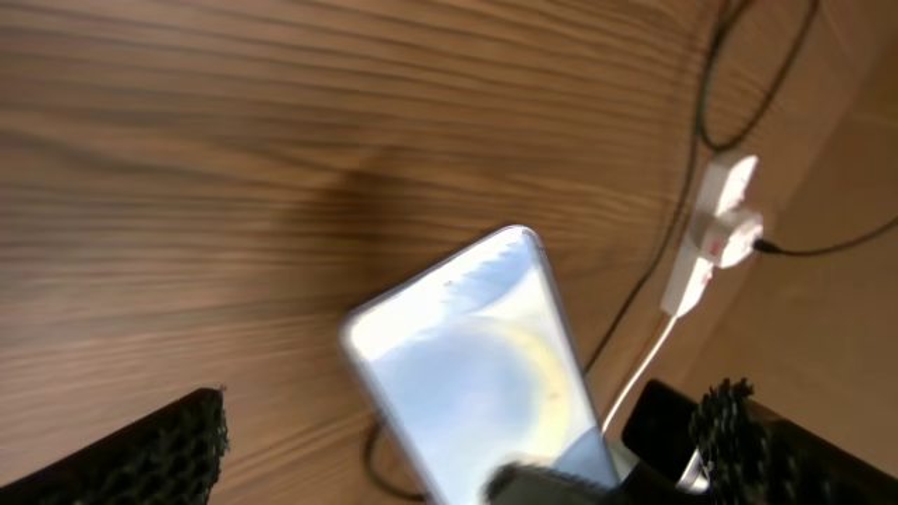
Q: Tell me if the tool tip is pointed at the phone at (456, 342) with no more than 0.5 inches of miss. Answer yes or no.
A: no
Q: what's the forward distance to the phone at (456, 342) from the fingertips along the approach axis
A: 2.3 inches
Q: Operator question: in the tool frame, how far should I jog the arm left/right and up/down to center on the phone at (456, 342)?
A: 0.1 inches to the right, 1.0 inches down
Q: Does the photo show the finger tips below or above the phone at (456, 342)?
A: below
